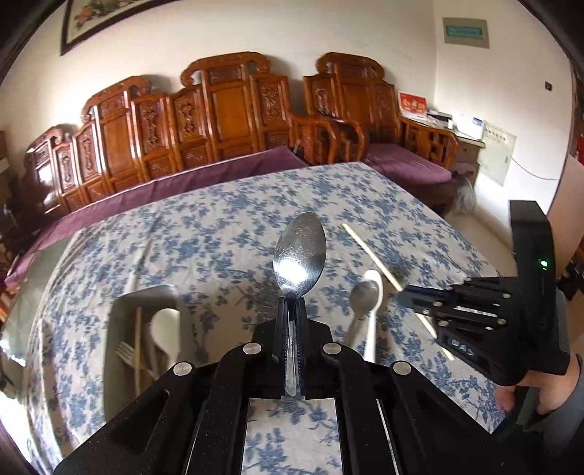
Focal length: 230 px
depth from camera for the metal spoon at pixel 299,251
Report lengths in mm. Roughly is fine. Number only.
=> 115
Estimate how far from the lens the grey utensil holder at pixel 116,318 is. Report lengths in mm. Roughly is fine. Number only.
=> 243
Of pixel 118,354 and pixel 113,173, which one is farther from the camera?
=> pixel 113,173
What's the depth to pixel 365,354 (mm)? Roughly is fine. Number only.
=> 245
